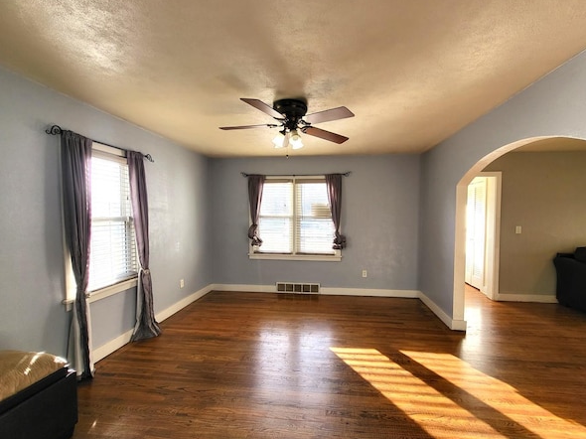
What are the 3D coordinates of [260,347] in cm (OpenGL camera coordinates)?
(-36, -143, -318)

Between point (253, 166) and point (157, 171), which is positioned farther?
point (253, 166)

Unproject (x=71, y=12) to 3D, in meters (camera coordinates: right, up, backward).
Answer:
(-1.13, 1.05, -1.52)

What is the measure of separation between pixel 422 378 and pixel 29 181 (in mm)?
3656

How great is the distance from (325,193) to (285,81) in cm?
315

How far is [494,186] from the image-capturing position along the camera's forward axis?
4868 millimetres

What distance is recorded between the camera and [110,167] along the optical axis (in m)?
3.18

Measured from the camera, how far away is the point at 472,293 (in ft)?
17.3

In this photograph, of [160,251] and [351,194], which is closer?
[160,251]

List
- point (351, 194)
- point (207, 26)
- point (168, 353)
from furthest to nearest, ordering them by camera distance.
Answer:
point (351, 194), point (168, 353), point (207, 26)

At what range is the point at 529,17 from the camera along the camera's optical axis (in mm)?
1457

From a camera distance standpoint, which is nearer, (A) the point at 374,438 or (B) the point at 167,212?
(A) the point at 374,438

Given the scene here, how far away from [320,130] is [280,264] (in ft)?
10.6

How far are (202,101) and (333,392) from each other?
2.79 meters

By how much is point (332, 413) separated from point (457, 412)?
943 millimetres

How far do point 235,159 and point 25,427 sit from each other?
14.6 ft

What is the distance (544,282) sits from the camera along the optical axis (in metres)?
4.67

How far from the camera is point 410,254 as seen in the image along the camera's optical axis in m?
5.04

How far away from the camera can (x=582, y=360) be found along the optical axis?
2.78 m

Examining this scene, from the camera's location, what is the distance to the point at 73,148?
102 inches

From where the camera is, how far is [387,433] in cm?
189

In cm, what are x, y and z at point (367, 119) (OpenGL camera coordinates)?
(82, 108, -311)

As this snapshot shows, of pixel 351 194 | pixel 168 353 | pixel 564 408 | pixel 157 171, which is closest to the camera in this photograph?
pixel 564 408
